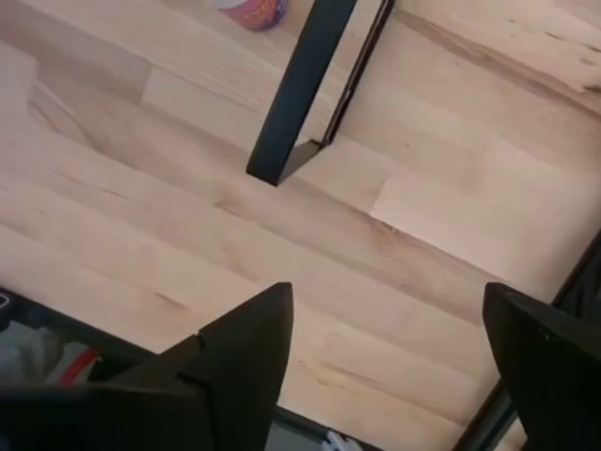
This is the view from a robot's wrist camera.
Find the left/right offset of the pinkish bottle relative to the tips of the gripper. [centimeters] left by 6.6 centimeters
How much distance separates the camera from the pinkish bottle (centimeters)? 23.0 centimeters
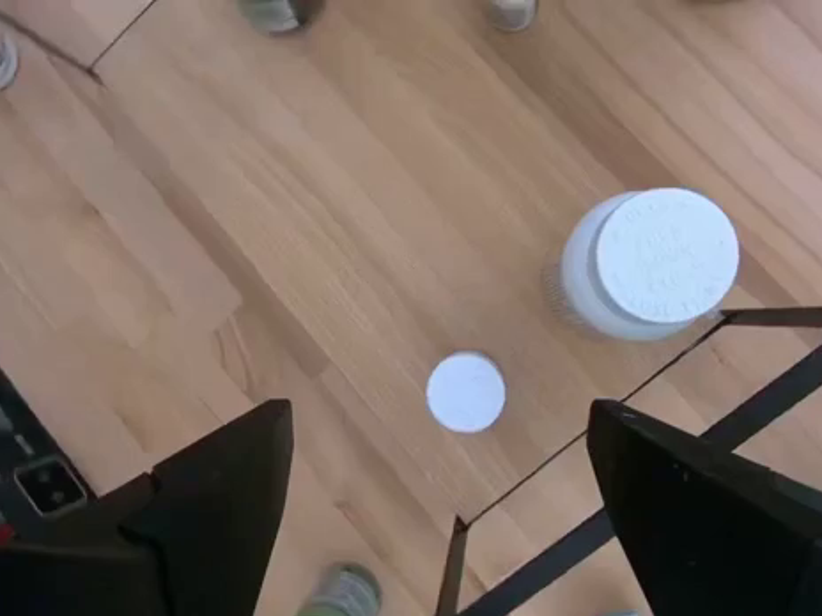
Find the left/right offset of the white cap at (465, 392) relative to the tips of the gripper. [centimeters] right by 2.4 centimeters
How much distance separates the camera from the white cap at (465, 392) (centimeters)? 27.9 centimeters
